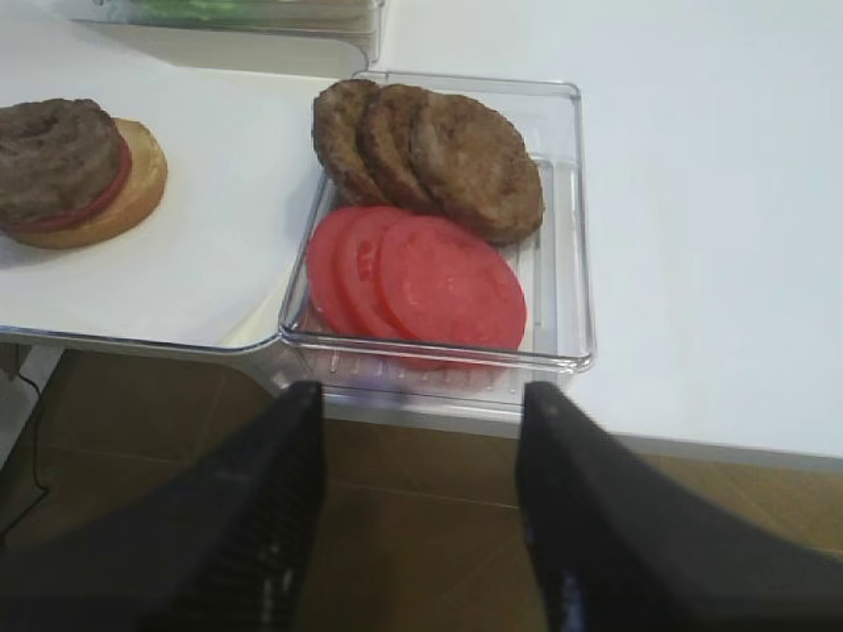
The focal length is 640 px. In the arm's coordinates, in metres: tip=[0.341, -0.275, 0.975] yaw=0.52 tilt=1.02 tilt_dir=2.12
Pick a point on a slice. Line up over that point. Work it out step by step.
Slice: pixel (449, 290)
Where the gripper would land: (431, 607)
Gap right in the picture ≈ 0.009 m
Gap up in the picture ≈ 0.132 m
Picture right, in the arm's axes = (cos(yaw), sin(yaw)) = (cos(0.52), sin(0.52)) = (0.868, 0.497)
Picture up, in the arm's axes = (-sin(yaw), cos(yaw)) = (-0.497, 0.868)
Move = gap right * picture right + gap up * picture up = 0.009 * (0.868, 0.497) + 0.132 * (-0.497, 0.868) = (-0.058, 0.119) m
Target = tip + move = (0.341, -0.275) + (-0.058, 0.119) = (0.283, -0.156) m
Distance to move = sqrt((-0.058)^2 + 0.119^2) = 0.132 m
Already lined up (within 0.02 m)? 0.132 >= 0.02, so no
